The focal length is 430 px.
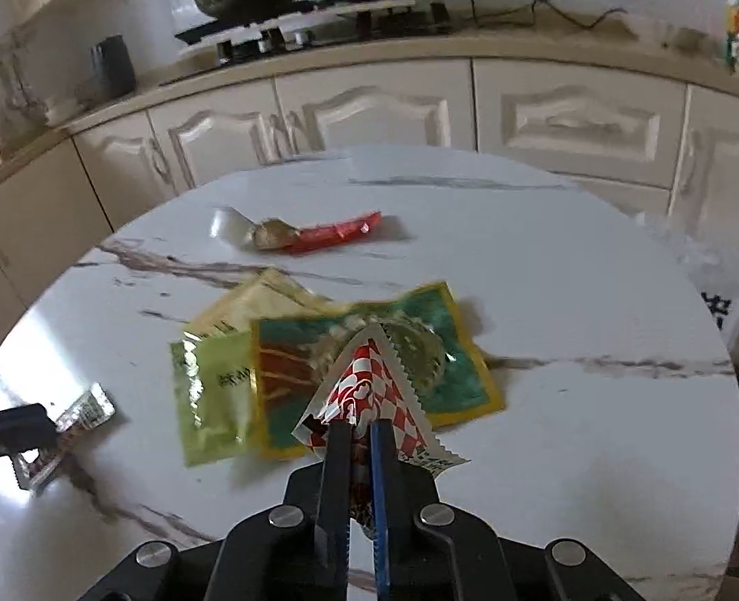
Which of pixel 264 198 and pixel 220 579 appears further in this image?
pixel 264 198

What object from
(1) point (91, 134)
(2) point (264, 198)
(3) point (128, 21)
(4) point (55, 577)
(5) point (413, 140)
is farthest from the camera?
(3) point (128, 21)

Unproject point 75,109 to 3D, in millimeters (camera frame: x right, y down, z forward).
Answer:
(-1184, -799, 1307)

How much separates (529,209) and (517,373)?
17.0cm

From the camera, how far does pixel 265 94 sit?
83.0 centimetres

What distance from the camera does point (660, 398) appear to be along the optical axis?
0.17 meters

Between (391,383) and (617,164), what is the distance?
77.2 centimetres

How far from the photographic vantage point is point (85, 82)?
4.990ft

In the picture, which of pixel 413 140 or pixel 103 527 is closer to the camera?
pixel 103 527

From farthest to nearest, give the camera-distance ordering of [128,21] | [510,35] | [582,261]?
[128,21], [510,35], [582,261]

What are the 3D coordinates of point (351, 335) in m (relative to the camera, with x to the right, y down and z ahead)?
(-0.010, 0.019, 0.232)

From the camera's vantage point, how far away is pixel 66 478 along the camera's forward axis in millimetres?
181

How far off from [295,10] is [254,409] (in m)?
1.08

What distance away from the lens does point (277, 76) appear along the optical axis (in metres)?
0.79

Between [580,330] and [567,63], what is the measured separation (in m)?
0.62

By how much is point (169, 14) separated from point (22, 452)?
1722mm

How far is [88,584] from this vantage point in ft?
0.44

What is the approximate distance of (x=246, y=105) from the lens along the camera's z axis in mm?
856

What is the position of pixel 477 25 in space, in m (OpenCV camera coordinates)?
(0.265, -0.669, 0.855)

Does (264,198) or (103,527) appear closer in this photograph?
(103,527)

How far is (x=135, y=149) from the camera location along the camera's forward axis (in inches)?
40.73

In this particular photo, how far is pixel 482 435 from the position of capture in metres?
0.18

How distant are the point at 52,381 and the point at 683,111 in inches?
37.50
